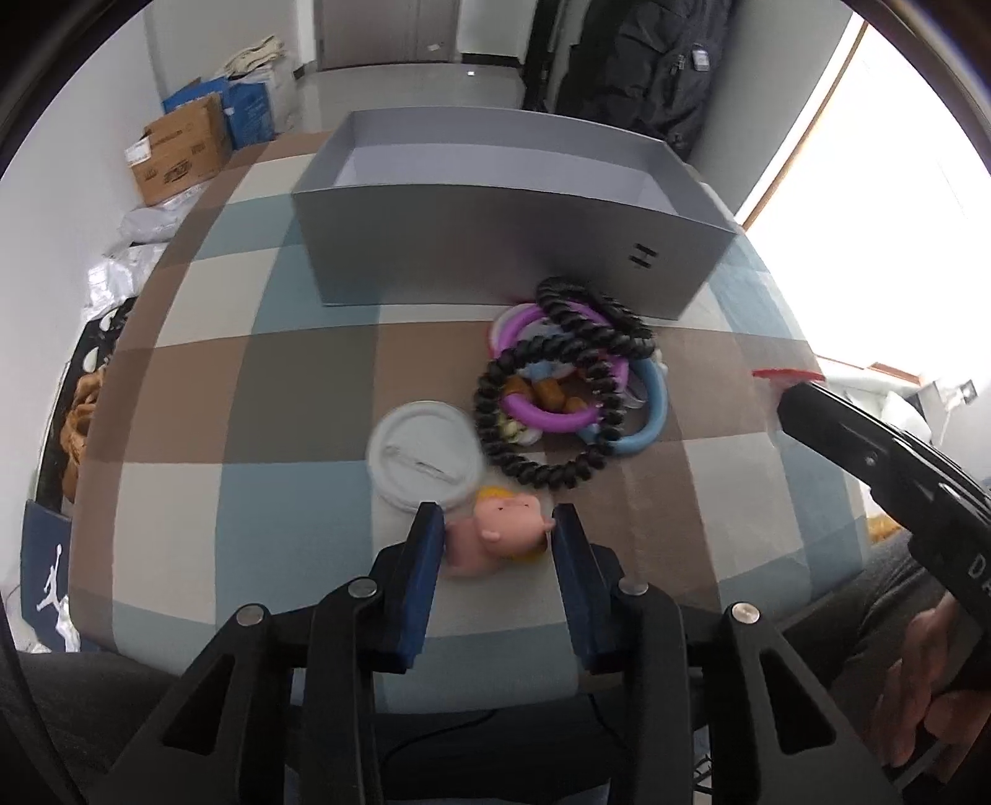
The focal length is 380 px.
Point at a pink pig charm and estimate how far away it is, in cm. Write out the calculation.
Position in the image: (507, 526)
Opposite edges: (476, 502), (507, 560)
Apparent size = sqrt((507 - 476)^2 + (560 - 502)^2) = 66 px
Real size ≈ 2.0 cm
Depth = focal length * real size / apparent size = 380 * 2.0 / 66 = 11.5 cm
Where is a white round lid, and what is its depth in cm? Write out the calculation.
Position in the image: (425, 454)
Opposite edges: (370, 475), (476, 440)
Apparent size = sqrt((476 - 370)^2 + (475 - 440)^2) = 112 px
Real size ≈ 4.0 cm
Depth = focal length * real size / apparent size = 380 * 4.0 / 112 = 13.6 cm
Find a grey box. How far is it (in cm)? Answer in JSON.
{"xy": [445, 205], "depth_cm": 11.8}
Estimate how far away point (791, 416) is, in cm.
9.6
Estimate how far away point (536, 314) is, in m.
0.147
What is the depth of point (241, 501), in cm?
11.8
